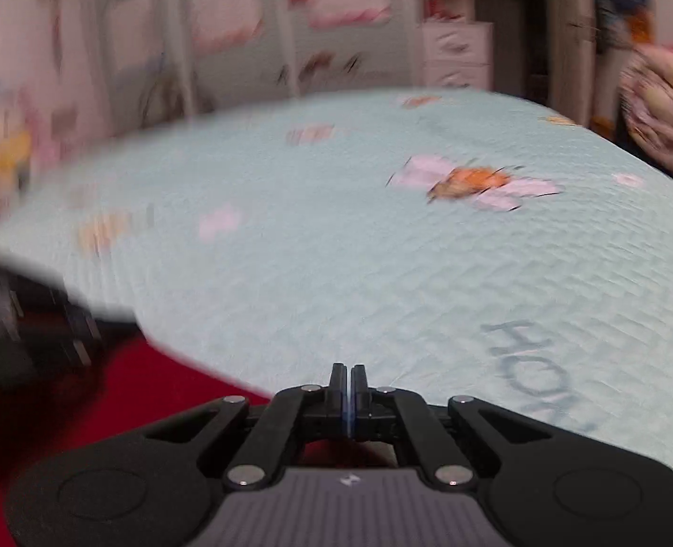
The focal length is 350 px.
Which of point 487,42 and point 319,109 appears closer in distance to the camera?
point 319,109

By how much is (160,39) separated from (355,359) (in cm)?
244.7

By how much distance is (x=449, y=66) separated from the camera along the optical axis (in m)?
1.67

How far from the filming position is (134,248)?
1.131 feet

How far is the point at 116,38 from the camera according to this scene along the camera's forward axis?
1641 millimetres

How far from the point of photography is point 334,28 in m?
1.63

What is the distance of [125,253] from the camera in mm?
340

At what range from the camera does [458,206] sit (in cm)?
31.5

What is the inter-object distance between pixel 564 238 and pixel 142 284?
0.36 m

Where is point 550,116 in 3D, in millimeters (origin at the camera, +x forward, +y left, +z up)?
(616, -463, 353)

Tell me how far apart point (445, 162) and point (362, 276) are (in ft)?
0.85

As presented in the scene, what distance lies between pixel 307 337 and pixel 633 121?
4.198 ft

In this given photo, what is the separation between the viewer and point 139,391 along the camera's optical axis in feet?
0.54

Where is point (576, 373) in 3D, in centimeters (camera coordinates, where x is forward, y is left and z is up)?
(14.7, -12.5, -5.1)

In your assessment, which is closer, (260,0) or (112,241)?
(112,241)

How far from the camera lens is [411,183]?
0.37m

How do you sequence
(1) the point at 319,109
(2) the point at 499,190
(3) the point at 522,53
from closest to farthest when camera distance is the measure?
(2) the point at 499,190 → (1) the point at 319,109 → (3) the point at 522,53

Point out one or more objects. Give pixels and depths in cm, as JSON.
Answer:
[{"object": "bed cover", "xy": [398, 263], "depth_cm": 25.2}]
